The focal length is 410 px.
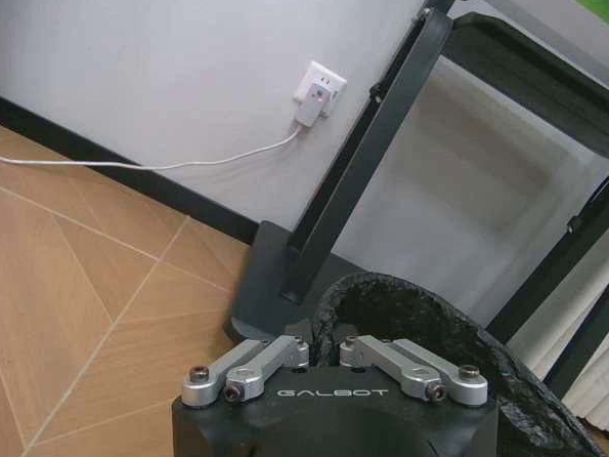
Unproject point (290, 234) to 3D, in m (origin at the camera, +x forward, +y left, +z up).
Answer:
(0.934, 0.034, -0.014)

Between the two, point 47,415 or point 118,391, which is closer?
point 47,415

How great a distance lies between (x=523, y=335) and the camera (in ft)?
3.145

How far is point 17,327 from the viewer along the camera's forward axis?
470mm

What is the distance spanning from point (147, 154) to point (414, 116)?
59.5 cm

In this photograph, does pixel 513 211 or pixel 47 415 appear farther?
pixel 513 211

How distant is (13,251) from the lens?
1.877 feet

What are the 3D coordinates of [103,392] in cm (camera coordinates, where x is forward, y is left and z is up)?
(45.5, 23.2, -19.0)

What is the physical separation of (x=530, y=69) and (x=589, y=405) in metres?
0.864

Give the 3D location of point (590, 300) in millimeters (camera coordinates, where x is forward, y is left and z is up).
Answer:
(891, -632, -160)

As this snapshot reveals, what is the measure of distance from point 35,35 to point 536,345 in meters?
1.280

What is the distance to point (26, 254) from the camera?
58.0cm

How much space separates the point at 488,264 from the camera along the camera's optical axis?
1025 mm

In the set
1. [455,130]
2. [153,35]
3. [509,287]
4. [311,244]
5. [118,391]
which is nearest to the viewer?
[118,391]

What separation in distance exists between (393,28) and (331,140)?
25.4 centimetres

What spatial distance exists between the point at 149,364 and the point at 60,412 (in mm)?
125

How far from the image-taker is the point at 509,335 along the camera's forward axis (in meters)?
0.922

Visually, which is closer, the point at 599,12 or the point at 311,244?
the point at 311,244

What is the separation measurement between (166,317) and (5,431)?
26.5 centimetres

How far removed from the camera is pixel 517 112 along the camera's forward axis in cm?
88.8

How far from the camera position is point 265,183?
3.067ft

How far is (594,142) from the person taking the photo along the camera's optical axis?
0.790 metres

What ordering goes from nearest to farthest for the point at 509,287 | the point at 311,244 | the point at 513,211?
the point at 311,244
the point at 513,211
the point at 509,287
